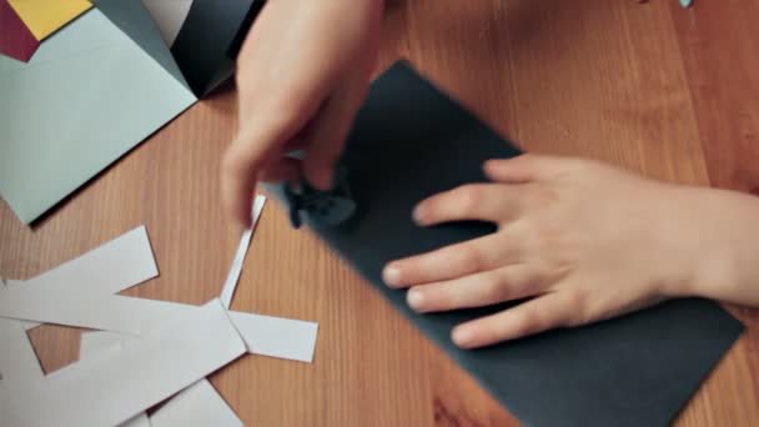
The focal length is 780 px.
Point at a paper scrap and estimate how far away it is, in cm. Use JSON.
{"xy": [100, 269], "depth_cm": 37.3}
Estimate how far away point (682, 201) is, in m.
0.36
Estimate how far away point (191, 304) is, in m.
0.36
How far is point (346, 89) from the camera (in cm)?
34.1
